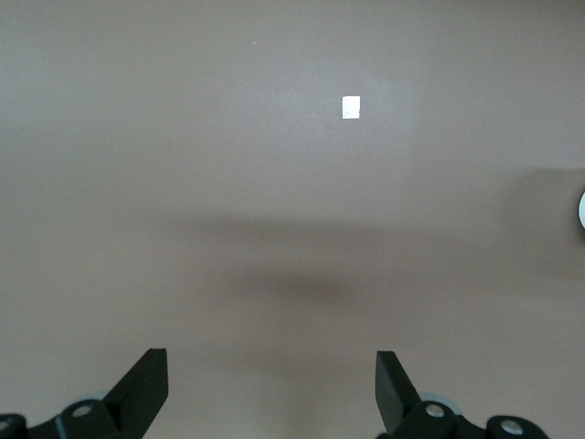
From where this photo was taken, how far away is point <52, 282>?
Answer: About 22.6 inches
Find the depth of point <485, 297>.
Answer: About 21.5 inches
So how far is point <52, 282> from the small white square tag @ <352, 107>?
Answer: About 21.6 inches
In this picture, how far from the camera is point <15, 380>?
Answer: About 24.2 inches
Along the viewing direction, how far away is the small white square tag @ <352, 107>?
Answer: About 19.7 inches
